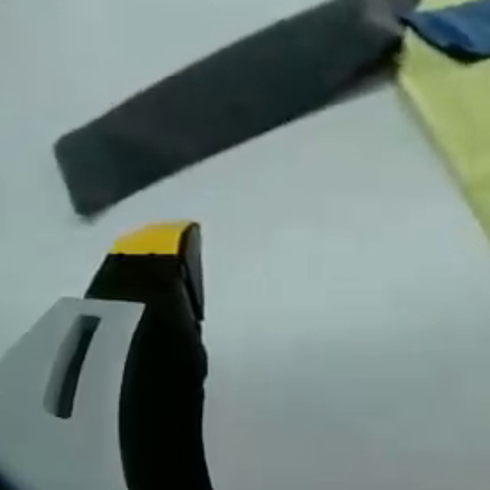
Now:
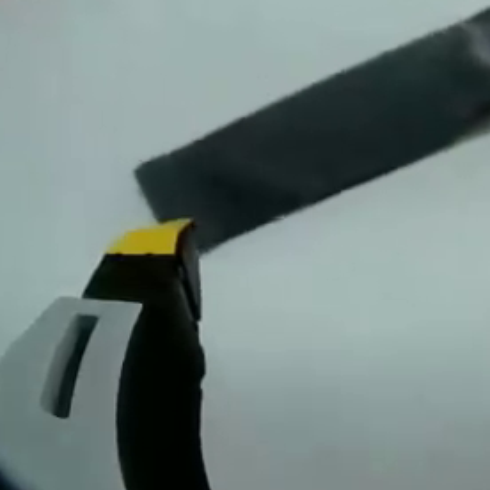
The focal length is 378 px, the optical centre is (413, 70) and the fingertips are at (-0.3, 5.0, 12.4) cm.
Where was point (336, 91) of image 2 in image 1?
[229, 59]
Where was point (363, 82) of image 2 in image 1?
[256, 49]
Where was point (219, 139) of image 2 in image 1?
[122, 111]
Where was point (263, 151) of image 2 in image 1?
[157, 121]
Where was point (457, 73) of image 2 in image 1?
[345, 34]
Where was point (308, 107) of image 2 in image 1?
[202, 75]
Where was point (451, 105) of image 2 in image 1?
[332, 65]
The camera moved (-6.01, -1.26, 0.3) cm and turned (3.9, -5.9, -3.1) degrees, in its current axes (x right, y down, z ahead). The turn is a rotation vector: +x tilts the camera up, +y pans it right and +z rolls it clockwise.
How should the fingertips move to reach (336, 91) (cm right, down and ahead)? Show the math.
Same point in image 1: (229, 59)
Lens distortion: too large to triangulate
Estimated depth ≈ 29.3 cm
Right of the camera ≈ -6.1 cm
Down from the camera ≈ 1.7 cm
Offset = (right, down, depth) - fingertips = (-6.1, 1.7, 29.3) - (-0.3, 5.0, 12.4) = (-5.8, -3.3, 16.9) cm
If I closed now, would that point be between the fingertips? no
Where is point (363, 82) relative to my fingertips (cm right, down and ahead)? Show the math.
Same point in image 1: (256, 49)
Lens distortion: too large to triangulate
Estimated depth ≈ 30.6 cm
Right of the camera ≈ -4.2 cm
Down from the camera ≈ 1.0 cm
Offset = (right, down, depth) - fingertips = (-4.2, 1.0, 30.6) - (-0.3, 5.0, 12.4) = (-3.9, -4.0, 18.2) cm
If I closed now, would that point be between the fingertips? no
